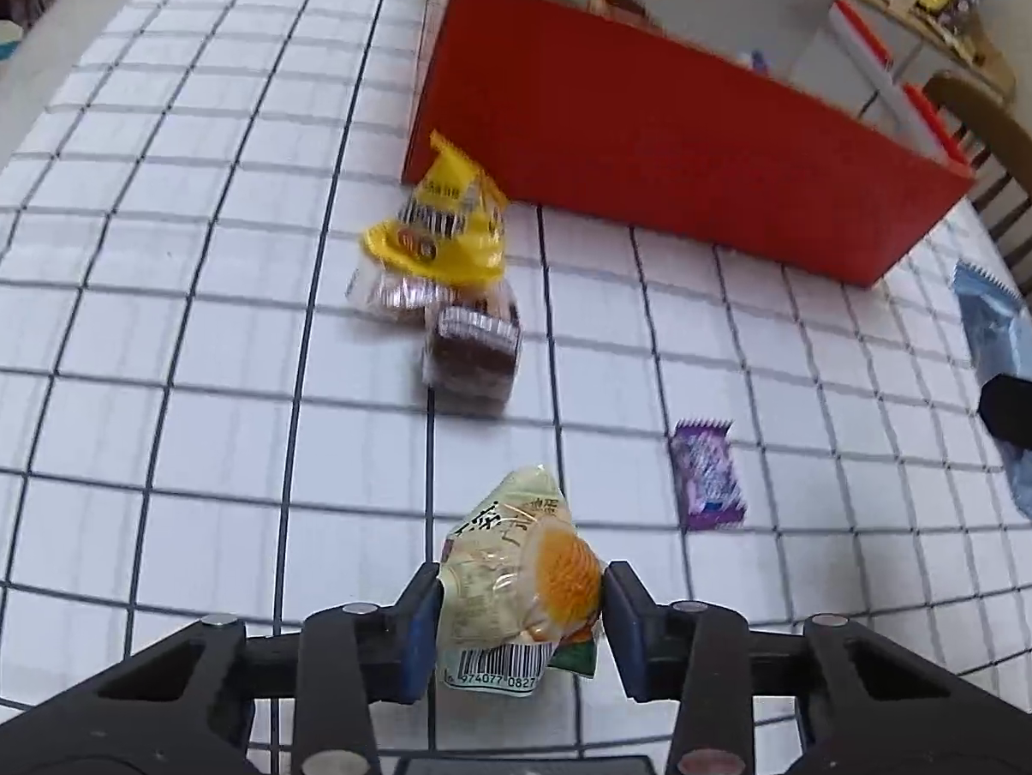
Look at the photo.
Q1. If the snack packet seen at (522, 575) tows the small purple candy seen at (707, 473) behind it, which way is the pair heading in the image, left or right?
A1. Left.

Q2. If the frame were rotated by two half-turns, where would the small purple candy seen at (707, 473) sit relative to the snack packet seen at (522, 575), right or left?
A2. Right.

